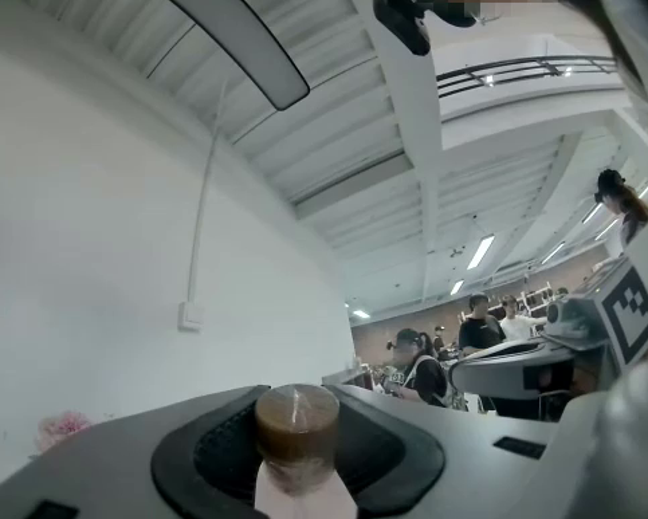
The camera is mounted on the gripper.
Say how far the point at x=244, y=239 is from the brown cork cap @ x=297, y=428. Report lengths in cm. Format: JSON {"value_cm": 111.5}
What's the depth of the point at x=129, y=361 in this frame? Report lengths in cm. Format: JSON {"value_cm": 35.6}
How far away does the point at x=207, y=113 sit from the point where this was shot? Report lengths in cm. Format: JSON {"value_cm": 105.8}
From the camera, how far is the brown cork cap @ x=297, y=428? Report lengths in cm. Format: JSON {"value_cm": 6.7}
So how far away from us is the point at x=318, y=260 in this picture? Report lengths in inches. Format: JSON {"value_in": 85.6}
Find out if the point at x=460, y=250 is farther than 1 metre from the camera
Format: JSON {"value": true}
